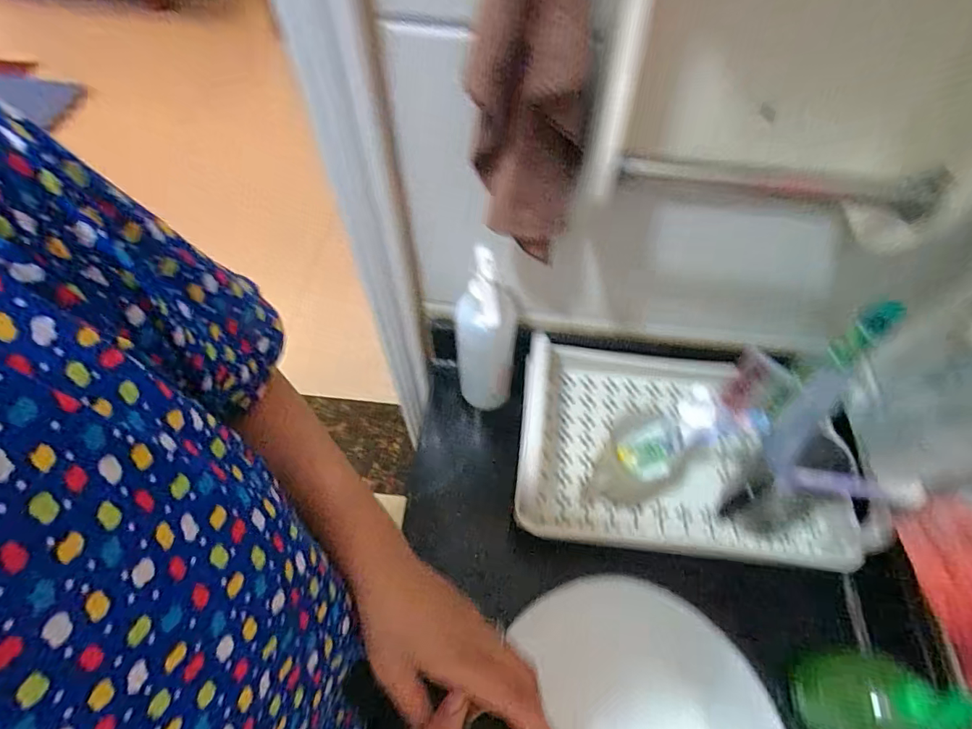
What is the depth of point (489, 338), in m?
0.51
